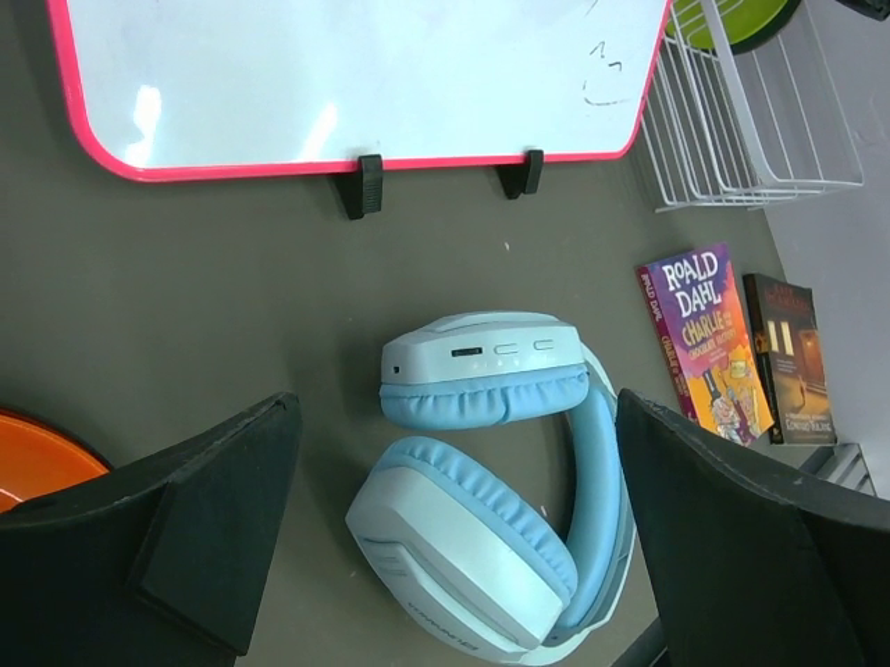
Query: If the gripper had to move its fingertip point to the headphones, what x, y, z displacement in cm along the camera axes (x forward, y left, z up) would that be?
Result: (6.4, -0.8, -7.1)
